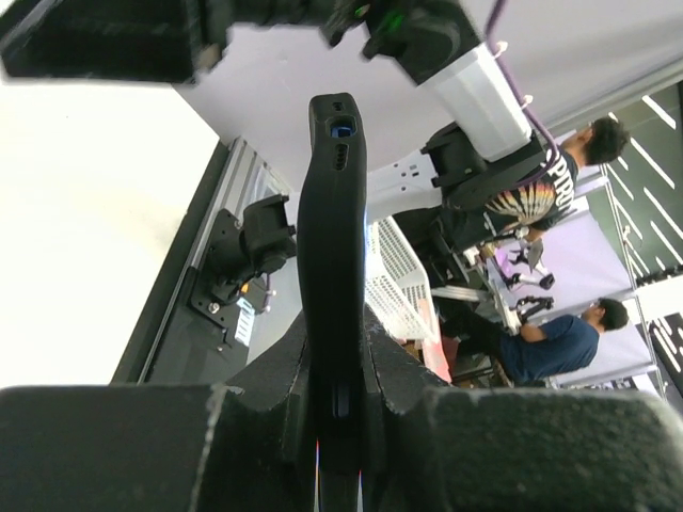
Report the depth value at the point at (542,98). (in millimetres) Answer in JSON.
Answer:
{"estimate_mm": 749}
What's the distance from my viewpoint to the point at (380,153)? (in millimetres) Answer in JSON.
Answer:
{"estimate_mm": 863}
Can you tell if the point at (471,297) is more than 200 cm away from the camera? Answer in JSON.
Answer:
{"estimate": true}
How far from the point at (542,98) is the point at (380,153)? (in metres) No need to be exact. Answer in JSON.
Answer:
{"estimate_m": 0.31}
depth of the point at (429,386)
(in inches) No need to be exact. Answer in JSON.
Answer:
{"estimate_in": 3}
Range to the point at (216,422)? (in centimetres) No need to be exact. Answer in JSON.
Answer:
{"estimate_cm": 4}
